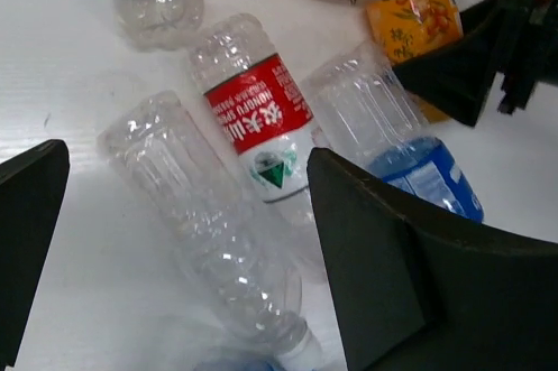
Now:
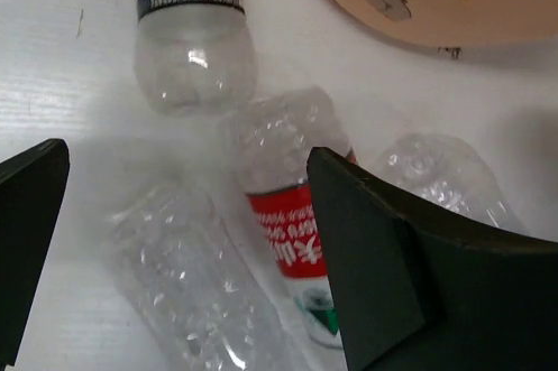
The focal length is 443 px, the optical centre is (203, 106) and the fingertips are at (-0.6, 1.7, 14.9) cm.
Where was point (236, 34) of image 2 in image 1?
out of view
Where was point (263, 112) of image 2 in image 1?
[211, 32]
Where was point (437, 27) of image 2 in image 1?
out of view
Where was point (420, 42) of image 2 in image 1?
out of view
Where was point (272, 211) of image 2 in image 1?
[223, 99]
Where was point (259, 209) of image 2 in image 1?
[215, 101]
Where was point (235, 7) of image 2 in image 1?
out of view
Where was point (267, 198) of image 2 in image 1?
[219, 90]
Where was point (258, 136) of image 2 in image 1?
[209, 46]
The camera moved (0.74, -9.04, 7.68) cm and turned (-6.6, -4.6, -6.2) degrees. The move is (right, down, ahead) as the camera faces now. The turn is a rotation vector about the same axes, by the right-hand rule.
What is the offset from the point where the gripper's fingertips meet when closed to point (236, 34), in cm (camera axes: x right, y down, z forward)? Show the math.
Same point in image 1: out of view, so can't triangulate
Depth by eye ~ 21.5 cm
Right of the camera = (x - centre x) * depth / focal length = (236 - 203) * 21.5 / 443 = 1.6 cm
Down from the camera = (y - centre y) * depth / focal length = (34 - 106) * 21.5 / 443 = -3.5 cm
Offset = (right, down, depth) - fingertips = (1.6, -3.5, 21.5) - (-0.6, 1.7, 14.9) = (2.2, -5.2, 6.6) cm
Is that point where the fingertips would close? no
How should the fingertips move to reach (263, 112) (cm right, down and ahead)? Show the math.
Same point in image 1: (211, 32)
Lens distortion: small
Corrected for the turn = (211, 32) rotated by (6.6, 4.6, 6.2) degrees = (258, -19)
Disparity in y = -19 - 112 = -131 px
Pixels from centre = -19 - 106 = -125 px
Depth = (focal length * move down - pixels from centre * move ahead) / disparity = (443 * (-9.04) - (-125) * 7.68) / (-131) = (-4004.72 - (-960)) / (-131) = -3044.72 / (-131) = 23.2 cm
Right of the camera = (x - centre x) * depth / focal length = (263 - 203) * 23.2 / 443 = 3.1 cm
Down from the camera = (y - centre y) * depth / focal length = (112 - 106) * 23.2 / 443 = 0.3 cm
Offset = (right, down, depth) - fingertips = (3.1, 0.3, 23.2) - (-0.6, 1.7, 14.9) = (3.7, -1.4, 8.3) cm
Is that point where the fingertips would close? no
